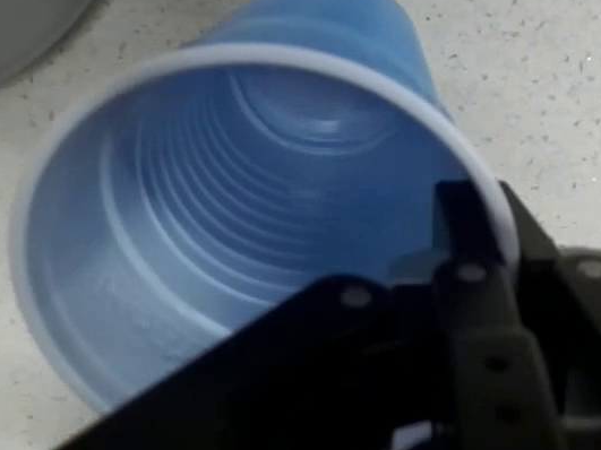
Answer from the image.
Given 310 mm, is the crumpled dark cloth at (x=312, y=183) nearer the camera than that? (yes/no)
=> Crumpled dark cloth not visible
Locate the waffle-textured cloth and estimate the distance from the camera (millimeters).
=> Not found
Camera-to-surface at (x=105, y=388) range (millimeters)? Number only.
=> 171
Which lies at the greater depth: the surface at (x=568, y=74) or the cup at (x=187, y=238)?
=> surface at (x=568, y=74)
